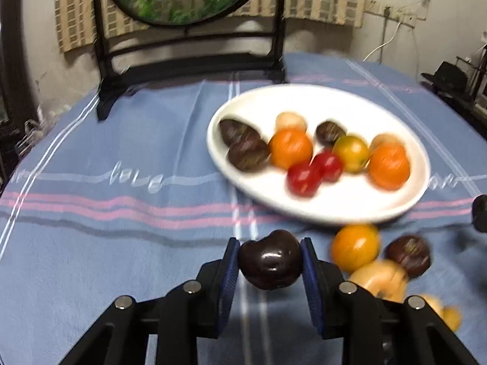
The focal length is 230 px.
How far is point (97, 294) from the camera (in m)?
0.130
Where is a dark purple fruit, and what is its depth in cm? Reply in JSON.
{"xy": [270, 265], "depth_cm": 10.4}
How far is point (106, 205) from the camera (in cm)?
19.0
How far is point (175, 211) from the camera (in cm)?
19.7
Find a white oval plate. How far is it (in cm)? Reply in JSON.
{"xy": [253, 191], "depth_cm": 17.6}
